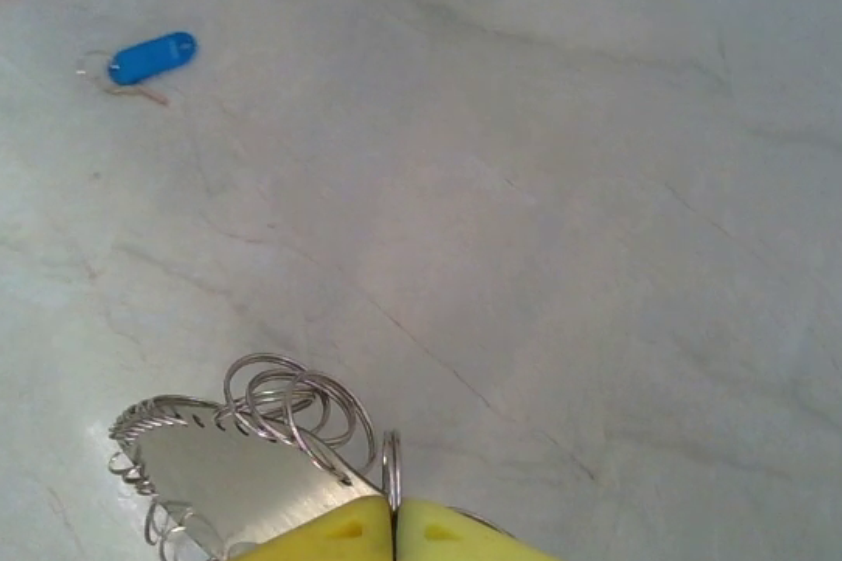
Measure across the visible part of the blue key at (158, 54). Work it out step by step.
Physical span ≈ 4.8 cm
Edges: (108, 74), (195, 41)
Apparent span = sqrt((195 - 108)^2 + (74 - 41)^2) = 93 px
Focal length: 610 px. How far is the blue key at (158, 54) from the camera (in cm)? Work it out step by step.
Distance from the camera = focal length * physical span / apparent span = 610 * 4.8 / 93 = 31.5 cm
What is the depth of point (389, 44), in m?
0.303
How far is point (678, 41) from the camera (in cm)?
28.0
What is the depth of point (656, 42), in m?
0.281
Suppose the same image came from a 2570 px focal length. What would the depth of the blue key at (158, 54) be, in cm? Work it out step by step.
Distance from the camera = focal length * physical span / apparent span = 2570 * 4.8 / 93 = 132.6 cm
